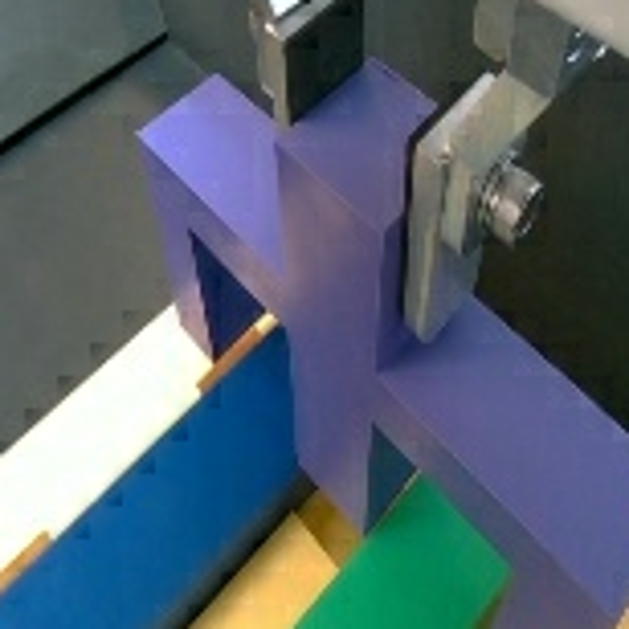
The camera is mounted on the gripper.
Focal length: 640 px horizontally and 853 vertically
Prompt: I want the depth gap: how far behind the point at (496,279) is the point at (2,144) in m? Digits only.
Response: 0.129

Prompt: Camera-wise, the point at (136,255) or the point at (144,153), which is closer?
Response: point at (144,153)

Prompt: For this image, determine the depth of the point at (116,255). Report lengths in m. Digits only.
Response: 0.387

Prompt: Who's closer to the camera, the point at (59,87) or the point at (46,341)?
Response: point at (46,341)

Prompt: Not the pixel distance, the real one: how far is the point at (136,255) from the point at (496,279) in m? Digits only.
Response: 0.208

